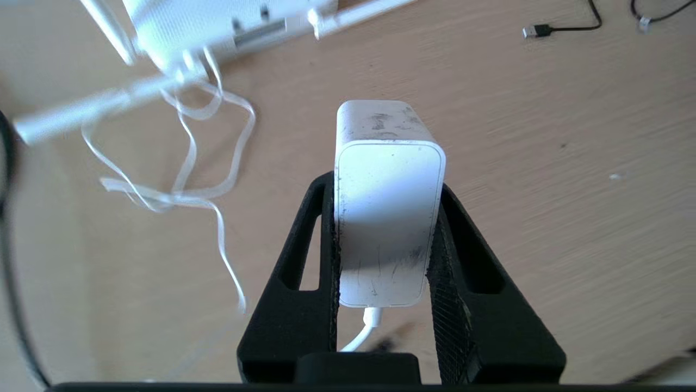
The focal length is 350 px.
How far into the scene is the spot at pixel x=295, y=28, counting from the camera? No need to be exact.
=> 39 cm
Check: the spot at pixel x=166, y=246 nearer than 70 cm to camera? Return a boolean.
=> true
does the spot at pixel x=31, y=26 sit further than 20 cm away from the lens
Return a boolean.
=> true
